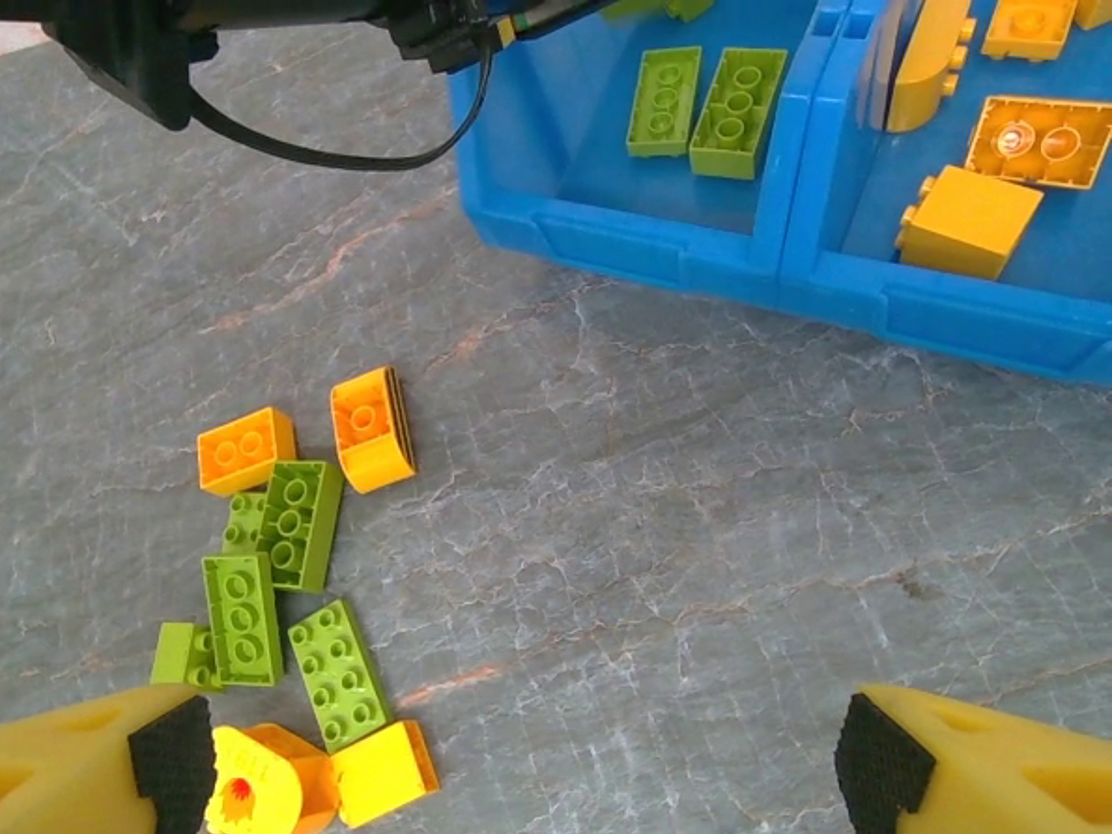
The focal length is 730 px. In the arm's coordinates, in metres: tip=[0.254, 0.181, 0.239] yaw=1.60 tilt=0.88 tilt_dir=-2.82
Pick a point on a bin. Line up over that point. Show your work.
Bin: pixel (757, 262)
Where the gripper would land: (712, 725)
Error right in the image: about 0.041 m
Error up in the image: about 0.173 m
Image right, in the arm's axes = (cos(yaw), sin(yaw)) = (cos(1.60), sin(1.60)) = (-0.029, 1.000)
Image up, in the arm's axes = (-sin(yaw), cos(yaw)) = (-1.000, -0.029)
Move = error right * image right + error up * image up = 0.041 * (-0.029, 1.000) + 0.173 * (-1.000, -0.029) = (-0.174, 0.036) m
Target = tip + move = (0.254, 0.181) + (-0.174, 0.036) = (0.080, 0.217) m
Distance to move = sqrt((-0.174)^2 + 0.036^2) = 0.178 m
Lined up before moving (within 0.02 m)? 0.178 >= 0.02, so no
